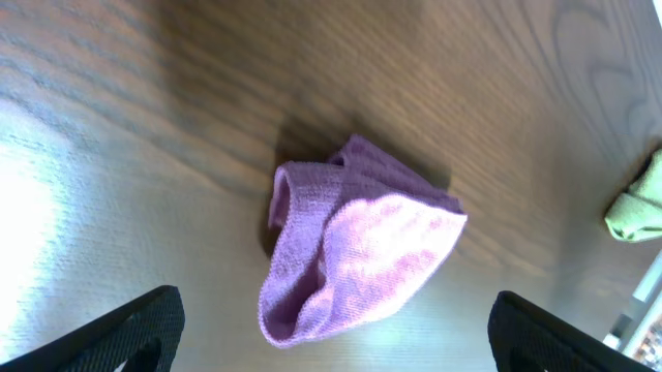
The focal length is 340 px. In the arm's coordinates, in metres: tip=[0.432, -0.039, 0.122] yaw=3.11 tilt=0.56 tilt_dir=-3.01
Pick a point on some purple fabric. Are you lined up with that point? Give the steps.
Purple fabric: at (370, 223)
Going straight down, the gripper lands at: (216, 173)
Gap right in the picture ~ 0.078 m
Gap up in the picture ~ -0.031 m
Picture right, in the arm's axes = (cos(yaw), sin(yaw)) = (cos(3.11), sin(3.11)) = (-1.000, 0.032)
Picture up, in the arm's axes = (-sin(yaw), cos(yaw)) = (-0.032, -1.000)
Move = gap right * picture right + gap up * picture up = 0.078 * (-1.000, 0.032) + (-0.031) * (-0.032, -1.000) = (-0.077, 0.033) m
Target = tip + move = (0.432, -0.039) + (-0.077, 0.033) = (0.355, -0.006) m
Length of the move = sqrt((-0.077)**2 + 0.033**2) = 0.084 m
Lined up (within 0.02 m)? 0.084 >= 0.02, so no
